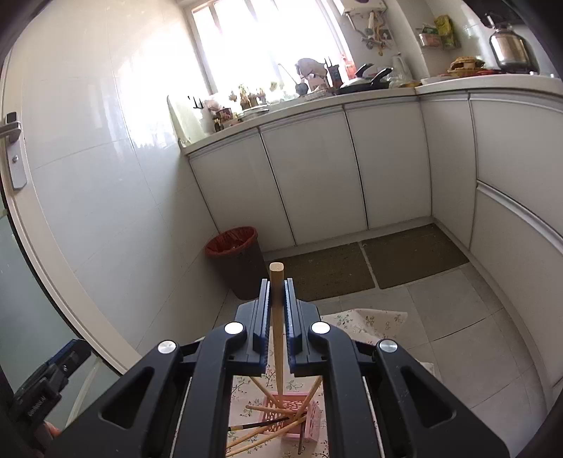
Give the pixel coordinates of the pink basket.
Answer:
(310, 419)

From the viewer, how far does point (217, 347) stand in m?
0.06

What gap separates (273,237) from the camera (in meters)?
1.19

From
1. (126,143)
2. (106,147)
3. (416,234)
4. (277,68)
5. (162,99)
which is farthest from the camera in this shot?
(277,68)

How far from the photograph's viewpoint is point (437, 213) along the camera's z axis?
3.061 ft

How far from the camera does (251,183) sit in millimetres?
1051

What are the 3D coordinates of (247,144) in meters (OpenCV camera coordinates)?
(-0.142, -0.413, 0.960)

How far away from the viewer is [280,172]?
1011mm

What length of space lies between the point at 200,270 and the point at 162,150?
580 mm

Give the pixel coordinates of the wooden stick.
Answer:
[277,310]

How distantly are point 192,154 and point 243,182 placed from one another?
0.31 meters

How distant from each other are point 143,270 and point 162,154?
1.682 feet

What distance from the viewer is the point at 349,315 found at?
18.10 inches

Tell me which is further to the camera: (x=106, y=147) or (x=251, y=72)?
(x=251, y=72)

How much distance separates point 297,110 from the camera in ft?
2.80

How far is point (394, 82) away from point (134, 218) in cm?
145.5

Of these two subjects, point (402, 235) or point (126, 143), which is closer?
point (126, 143)

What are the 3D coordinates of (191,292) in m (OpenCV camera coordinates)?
(-0.372, 0.256, 0.860)

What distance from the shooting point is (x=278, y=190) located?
3.469ft
